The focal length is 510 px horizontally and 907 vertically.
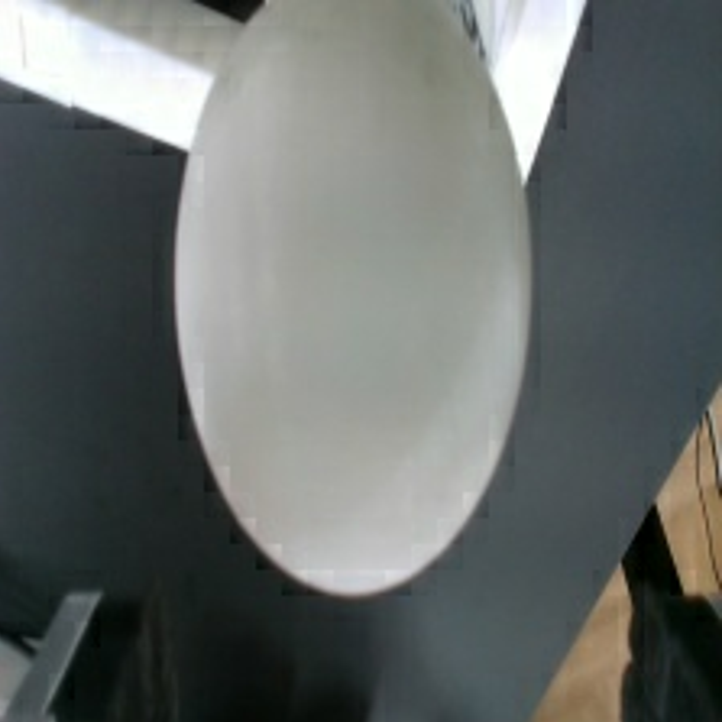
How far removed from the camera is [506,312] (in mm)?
78

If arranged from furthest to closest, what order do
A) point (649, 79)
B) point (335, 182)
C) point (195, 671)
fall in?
point (195, 671) → point (649, 79) → point (335, 182)

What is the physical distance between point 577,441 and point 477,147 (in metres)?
0.261

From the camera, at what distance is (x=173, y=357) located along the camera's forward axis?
276 millimetres

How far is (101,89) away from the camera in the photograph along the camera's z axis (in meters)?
0.194

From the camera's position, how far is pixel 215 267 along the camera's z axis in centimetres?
7.6

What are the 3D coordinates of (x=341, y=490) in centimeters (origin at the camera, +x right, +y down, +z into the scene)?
(-0.3, 1.1, 7.8)

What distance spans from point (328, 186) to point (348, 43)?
12mm

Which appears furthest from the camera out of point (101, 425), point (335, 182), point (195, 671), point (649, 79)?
point (195, 671)

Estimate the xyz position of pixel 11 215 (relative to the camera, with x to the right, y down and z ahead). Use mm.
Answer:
(-163, -38, 240)

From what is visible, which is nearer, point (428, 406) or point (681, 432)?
point (428, 406)

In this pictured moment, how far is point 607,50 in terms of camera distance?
21.4 cm

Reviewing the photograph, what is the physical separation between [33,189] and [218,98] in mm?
201

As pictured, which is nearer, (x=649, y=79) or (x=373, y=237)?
(x=373, y=237)

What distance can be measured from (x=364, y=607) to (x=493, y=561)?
94mm

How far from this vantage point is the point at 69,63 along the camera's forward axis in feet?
0.621

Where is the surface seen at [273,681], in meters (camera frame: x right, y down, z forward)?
(-0.069, 0.143, 0.409)

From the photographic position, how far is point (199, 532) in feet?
1.095

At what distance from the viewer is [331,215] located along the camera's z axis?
7.3 centimetres

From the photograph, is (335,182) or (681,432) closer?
(335,182)

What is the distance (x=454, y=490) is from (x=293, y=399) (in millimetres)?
27

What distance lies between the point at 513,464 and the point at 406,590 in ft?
0.317

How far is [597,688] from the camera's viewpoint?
1.680 meters
